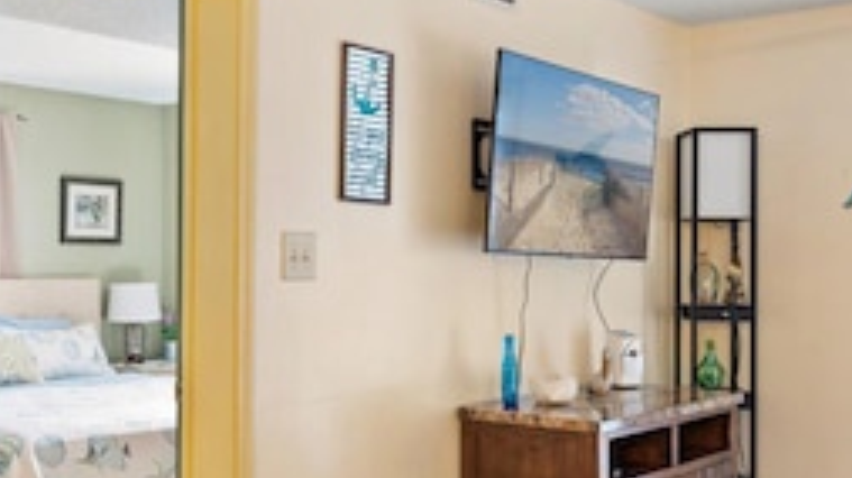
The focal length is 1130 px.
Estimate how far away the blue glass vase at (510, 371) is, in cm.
378.2
